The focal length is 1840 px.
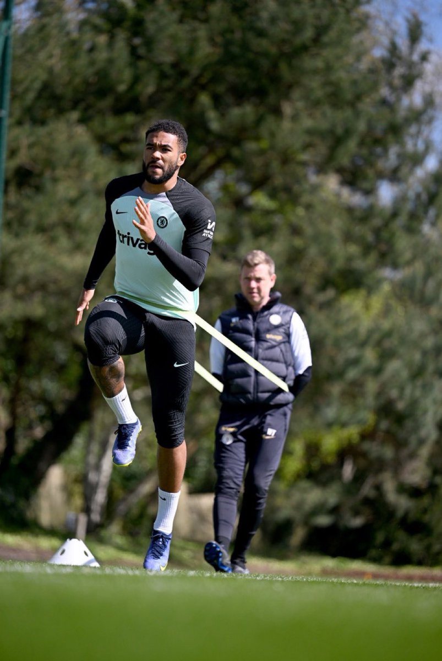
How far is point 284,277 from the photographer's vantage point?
33.7 meters

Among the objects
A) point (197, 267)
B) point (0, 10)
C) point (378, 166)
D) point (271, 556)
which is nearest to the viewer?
point (197, 267)

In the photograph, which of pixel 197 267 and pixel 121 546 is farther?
pixel 121 546

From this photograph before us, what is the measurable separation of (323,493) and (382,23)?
11.9 m

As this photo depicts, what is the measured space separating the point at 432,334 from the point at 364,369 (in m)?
2.98

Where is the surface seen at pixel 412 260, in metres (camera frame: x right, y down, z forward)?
(3.85, -1.40, 36.87)

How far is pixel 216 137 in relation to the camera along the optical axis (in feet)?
112

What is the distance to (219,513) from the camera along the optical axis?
474 inches

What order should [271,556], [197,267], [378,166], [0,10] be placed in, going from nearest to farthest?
[197,267] → [0,10] → [378,166] → [271,556]

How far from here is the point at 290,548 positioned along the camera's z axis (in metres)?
43.5

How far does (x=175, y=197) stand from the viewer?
9.48 m

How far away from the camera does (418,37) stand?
34.6 metres

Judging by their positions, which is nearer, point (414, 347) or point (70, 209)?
point (70, 209)

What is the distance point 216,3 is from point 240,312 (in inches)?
849

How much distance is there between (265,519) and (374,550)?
2893mm

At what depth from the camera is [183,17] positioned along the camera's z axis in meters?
33.8

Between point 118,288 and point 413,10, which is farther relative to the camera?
point 413,10

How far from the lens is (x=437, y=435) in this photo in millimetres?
39406

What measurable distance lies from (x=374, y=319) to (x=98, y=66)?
7.84 m

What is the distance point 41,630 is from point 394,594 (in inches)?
54.4

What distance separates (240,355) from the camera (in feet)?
37.6

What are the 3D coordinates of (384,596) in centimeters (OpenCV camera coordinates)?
(53, 86, 592)

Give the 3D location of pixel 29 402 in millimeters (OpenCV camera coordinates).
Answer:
(-4244, 1604, 40687)
